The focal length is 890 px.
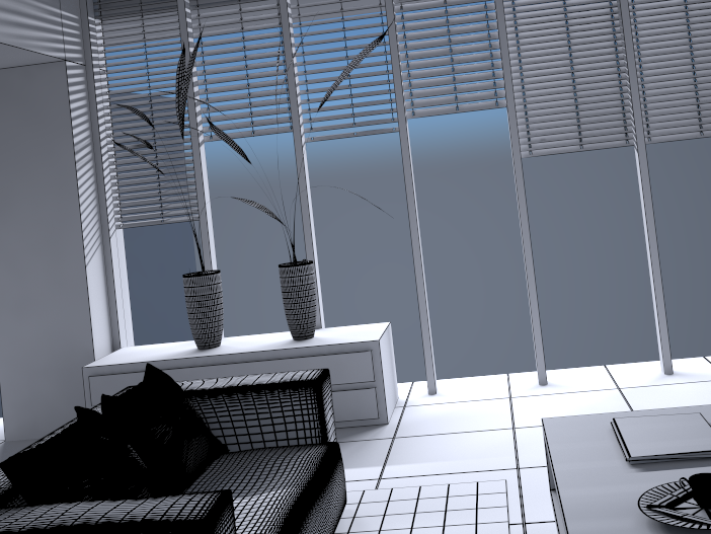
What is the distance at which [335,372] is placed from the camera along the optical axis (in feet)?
16.1

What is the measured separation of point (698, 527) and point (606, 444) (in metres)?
0.75

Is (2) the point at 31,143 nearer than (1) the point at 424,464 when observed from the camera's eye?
No

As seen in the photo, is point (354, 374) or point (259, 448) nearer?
point (259, 448)

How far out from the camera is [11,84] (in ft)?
17.6

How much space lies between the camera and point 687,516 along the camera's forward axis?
220 centimetres

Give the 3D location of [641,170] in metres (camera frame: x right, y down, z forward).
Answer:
(1.67, -0.56, 5.14)

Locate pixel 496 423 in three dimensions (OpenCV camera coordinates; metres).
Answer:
(0.73, 0.79, 4.69)

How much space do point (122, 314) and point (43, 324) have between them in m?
0.48

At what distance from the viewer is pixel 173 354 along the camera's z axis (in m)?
5.22

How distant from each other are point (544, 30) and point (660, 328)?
6.20 feet

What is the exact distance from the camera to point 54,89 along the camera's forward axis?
17.5 ft

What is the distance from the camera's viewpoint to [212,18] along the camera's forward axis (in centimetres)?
613

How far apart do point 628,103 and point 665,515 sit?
3480mm

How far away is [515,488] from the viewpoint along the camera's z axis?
3.73 m

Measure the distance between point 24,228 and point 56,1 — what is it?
1367mm

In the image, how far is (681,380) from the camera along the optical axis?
5.07 metres

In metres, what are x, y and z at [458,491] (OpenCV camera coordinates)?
(0.42, 0.90, 3.77)

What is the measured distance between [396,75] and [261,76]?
0.87 metres

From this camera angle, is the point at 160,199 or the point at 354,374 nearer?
the point at 354,374

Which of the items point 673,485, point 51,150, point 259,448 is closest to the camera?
point 673,485

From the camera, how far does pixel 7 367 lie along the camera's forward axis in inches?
218

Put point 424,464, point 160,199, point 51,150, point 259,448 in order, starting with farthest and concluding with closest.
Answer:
point 160,199 → point 51,150 → point 424,464 → point 259,448
